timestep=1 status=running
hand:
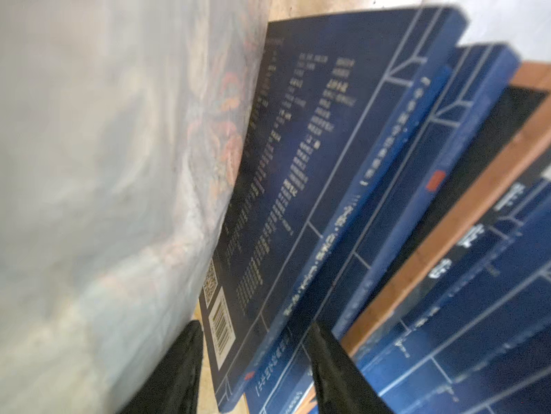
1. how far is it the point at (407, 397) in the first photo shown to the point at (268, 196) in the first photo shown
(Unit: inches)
3.7
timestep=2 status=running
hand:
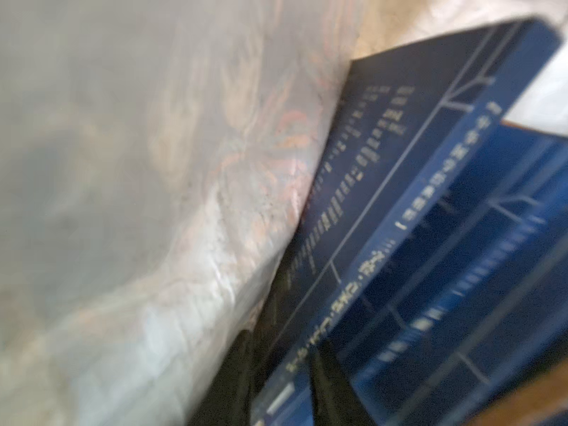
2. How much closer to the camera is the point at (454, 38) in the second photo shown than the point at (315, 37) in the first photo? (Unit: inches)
0.9
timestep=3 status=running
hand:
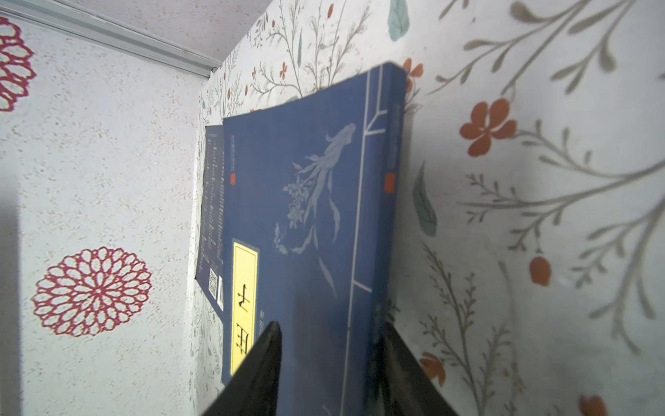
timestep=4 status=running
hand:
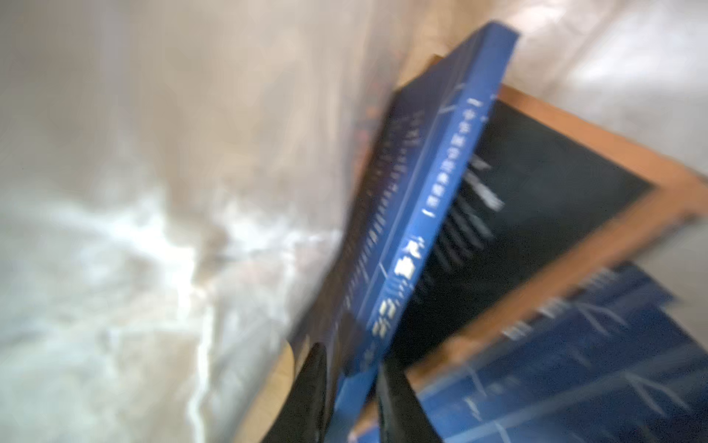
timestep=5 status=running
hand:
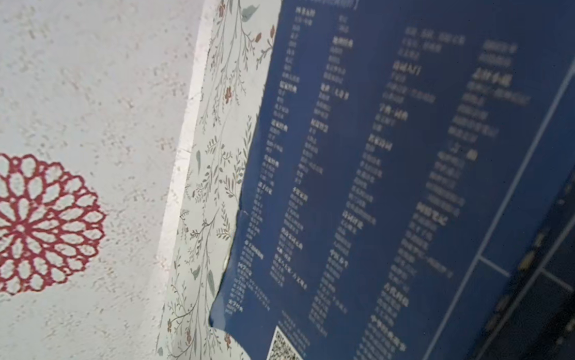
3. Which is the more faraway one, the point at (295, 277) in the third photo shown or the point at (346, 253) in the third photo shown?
point at (295, 277) in the third photo shown
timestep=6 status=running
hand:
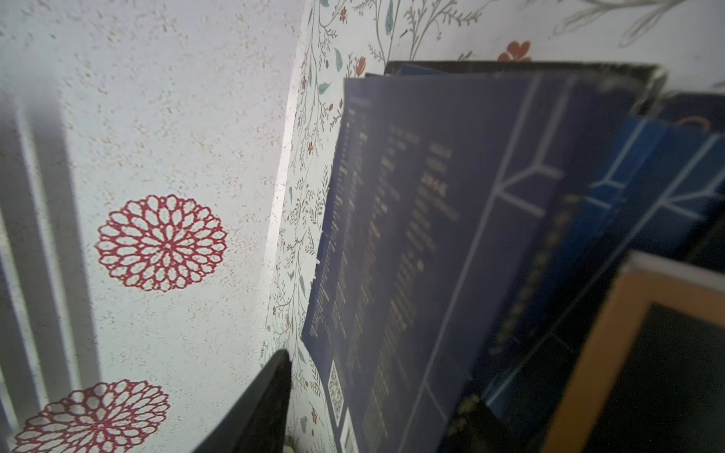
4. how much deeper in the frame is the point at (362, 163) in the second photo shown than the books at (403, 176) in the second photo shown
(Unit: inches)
0.9
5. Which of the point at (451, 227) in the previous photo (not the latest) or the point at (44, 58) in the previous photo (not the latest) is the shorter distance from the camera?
point at (451, 227) in the previous photo (not the latest)
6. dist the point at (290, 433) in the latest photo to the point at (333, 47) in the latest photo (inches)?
20.4
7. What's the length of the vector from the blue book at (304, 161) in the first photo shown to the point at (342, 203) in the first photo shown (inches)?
0.9
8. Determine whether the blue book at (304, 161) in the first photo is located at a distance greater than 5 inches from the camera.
Nope.
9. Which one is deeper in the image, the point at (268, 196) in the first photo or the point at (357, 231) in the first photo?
point at (268, 196) in the first photo
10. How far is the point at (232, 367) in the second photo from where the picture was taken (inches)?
3.0
